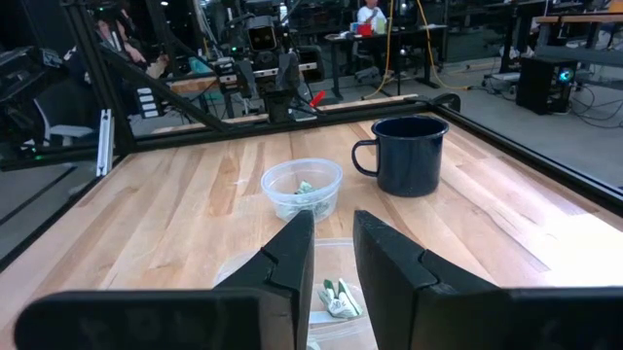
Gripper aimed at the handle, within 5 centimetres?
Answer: Nope.
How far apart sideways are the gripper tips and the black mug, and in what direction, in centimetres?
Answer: Right by 12.9 centimetres.
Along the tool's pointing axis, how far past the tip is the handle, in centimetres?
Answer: 34.7 centimetres.
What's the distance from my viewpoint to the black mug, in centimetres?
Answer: 40.9 centimetres.
